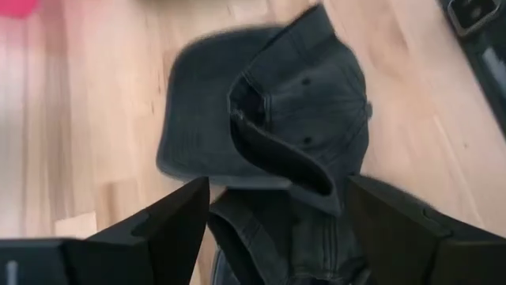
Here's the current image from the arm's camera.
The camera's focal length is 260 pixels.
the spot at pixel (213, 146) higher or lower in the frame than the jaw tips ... higher
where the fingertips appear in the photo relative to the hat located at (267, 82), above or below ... below
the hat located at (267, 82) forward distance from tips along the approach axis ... 16.9 cm
